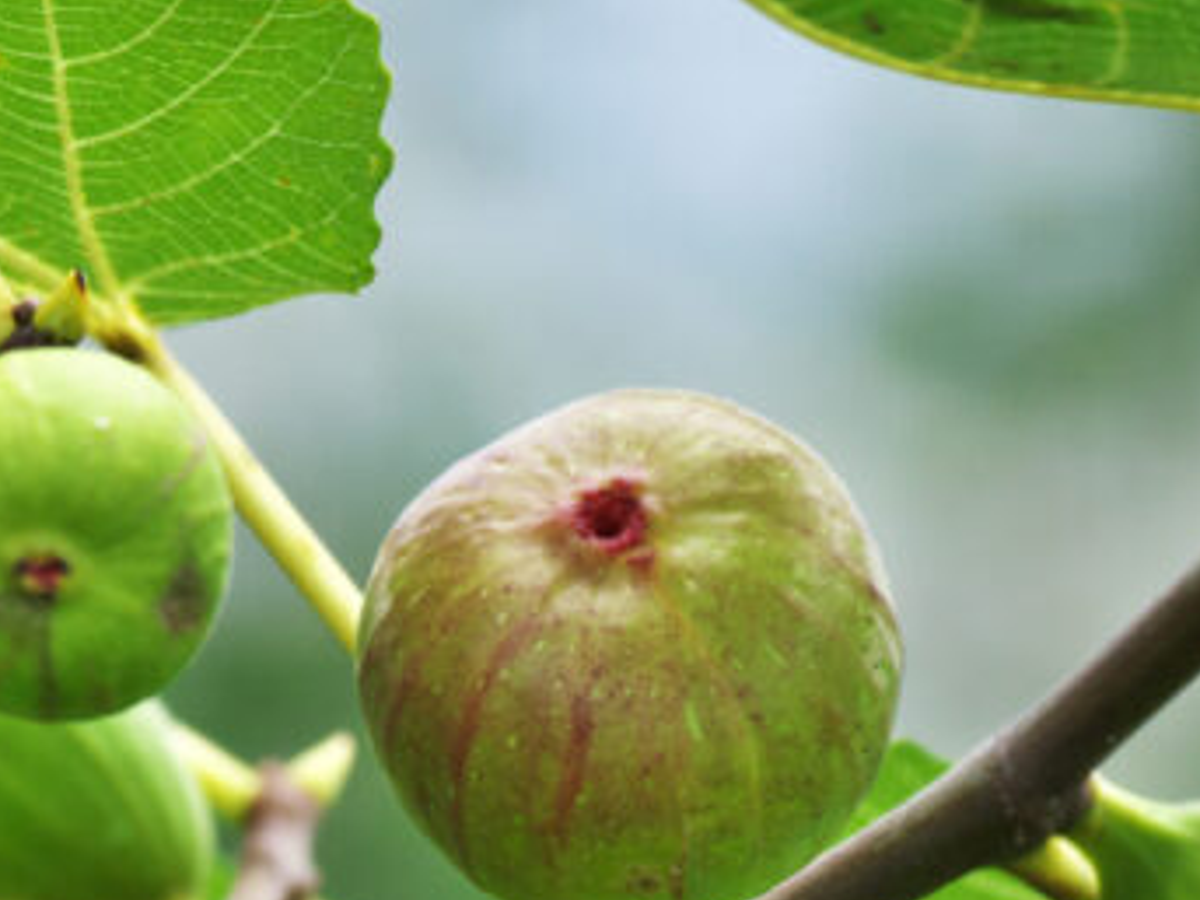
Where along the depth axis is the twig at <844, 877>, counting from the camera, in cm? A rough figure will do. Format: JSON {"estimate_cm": 40}
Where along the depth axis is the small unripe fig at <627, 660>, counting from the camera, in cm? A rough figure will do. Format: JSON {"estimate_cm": 38}
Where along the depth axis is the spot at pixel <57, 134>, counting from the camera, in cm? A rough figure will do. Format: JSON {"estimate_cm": 43}
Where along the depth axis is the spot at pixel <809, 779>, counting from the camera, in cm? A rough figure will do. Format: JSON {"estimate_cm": 38}
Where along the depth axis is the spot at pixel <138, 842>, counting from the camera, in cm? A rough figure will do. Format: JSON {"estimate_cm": 54}
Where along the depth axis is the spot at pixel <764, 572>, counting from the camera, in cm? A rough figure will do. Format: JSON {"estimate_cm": 38}
